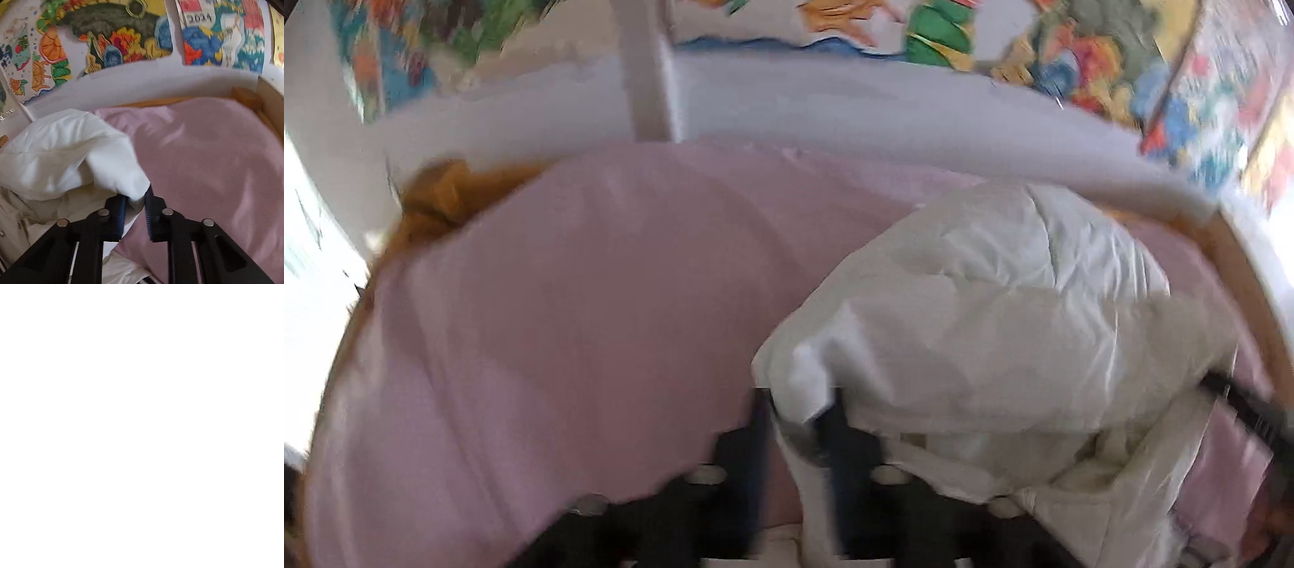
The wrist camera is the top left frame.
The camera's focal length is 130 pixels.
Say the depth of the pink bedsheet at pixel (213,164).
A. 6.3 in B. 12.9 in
A
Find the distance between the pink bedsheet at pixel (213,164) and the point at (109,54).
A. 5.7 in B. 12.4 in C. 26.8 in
B
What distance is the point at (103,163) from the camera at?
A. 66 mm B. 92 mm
B
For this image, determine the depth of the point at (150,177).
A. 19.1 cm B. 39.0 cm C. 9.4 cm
A
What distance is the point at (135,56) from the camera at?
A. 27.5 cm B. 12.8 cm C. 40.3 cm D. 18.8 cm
A
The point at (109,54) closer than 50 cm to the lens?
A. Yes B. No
A
